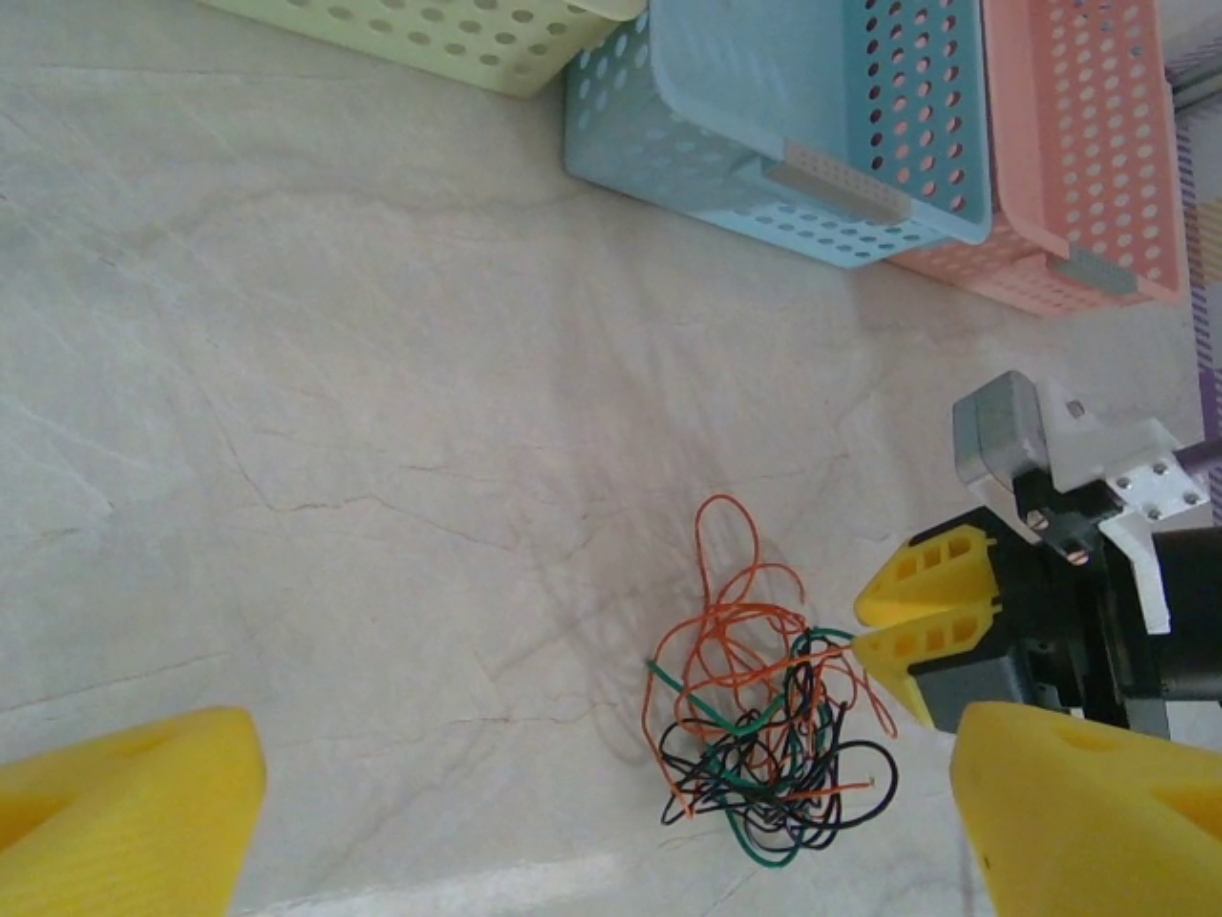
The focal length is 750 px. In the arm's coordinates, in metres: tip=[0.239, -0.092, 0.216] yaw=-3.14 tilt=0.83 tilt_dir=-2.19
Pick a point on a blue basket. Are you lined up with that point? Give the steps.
Blue basket: at (739, 153)
Spot straight below the gripper: (294, 654)
Gap right in the picture ~ 0.144 m
Gap up in the picture ~ 0.197 m
Picture right, in the arm's axes = (cos(yaw), sin(yaw)) = (cos(-3.14), sin(-3.14)) = (-1.000, -0.002)
Picture up, in the arm's axes = (-sin(yaw), cos(yaw)) = (0.002, -1.000)
Move = gap right * picture right + gap up * picture up = 0.144 * (-1.000, -0.002) + 0.197 * (0.002, -1.000) = (-0.144, -0.197) m
New position = tip + move = (0.239, -0.092) + (-0.144, -0.197) = (0.095, -0.289) m
Length of the move = sqrt((-0.144)**2 + (-0.197)**2) = 0.244 m
Lined up (within 0.02 m)? 0.244 >= 0.02, so no
